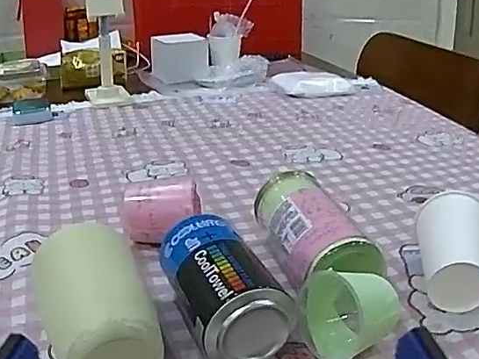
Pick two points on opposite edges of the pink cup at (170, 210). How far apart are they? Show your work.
Physical span ≈ 7.3 cm
Edge pixels: (120, 216), (200, 207)
Span in pixels = sqrt((200 - 120)^2 + (216 - 207)^2) = 81 px
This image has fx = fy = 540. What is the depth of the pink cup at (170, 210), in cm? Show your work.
Distance from the camera = focal length * physical span / span in pixels = 540 * 7.3 / 81 = 48.7 cm
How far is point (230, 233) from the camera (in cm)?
39.2
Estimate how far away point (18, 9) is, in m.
1.28
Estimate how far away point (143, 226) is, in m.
0.48
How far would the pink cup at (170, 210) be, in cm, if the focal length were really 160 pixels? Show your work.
Distance from the camera = focal length * physical span / span in pixels = 160 * 7.3 / 81 = 14.4 cm
